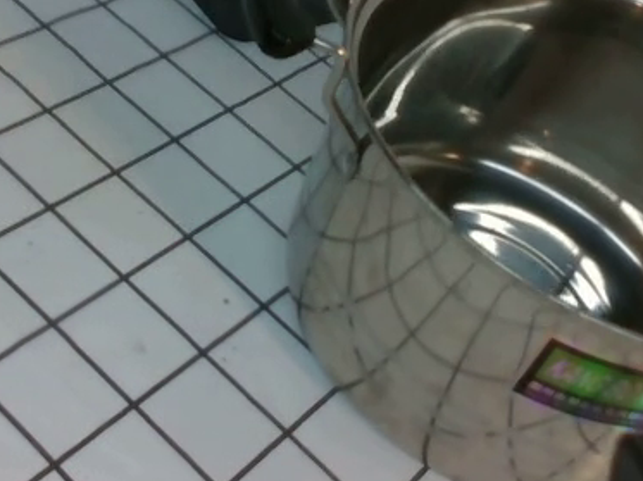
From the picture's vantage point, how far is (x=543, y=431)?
15.35 inches

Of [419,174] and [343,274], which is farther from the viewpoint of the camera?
[419,174]

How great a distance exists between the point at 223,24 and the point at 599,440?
301 mm

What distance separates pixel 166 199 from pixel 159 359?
8.8 centimetres

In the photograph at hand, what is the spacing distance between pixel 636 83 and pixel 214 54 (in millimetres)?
214

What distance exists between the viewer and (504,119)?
515mm

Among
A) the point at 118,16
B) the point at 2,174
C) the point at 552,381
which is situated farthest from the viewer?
the point at 118,16

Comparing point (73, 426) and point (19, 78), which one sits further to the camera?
point (19, 78)

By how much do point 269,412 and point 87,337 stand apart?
0.08 m

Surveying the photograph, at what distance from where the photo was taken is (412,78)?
1.559 ft

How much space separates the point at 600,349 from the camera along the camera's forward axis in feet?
1.13

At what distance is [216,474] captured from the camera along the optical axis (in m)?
0.40

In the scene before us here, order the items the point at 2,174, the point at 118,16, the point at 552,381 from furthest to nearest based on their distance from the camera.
the point at 118,16 > the point at 2,174 > the point at 552,381

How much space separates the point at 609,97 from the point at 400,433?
0.19 m

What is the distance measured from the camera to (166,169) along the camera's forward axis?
1.619 feet

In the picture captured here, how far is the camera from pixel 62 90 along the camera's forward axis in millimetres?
505

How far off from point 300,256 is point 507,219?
134mm

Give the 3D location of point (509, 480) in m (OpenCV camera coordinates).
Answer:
(0.074, 0.095, 0.421)

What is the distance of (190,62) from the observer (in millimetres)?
546

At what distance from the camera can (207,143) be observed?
51.3cm

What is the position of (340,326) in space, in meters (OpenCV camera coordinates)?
(0.008, 0.034, 0.416)

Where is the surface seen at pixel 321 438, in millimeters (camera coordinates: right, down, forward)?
(0, 81, 426)
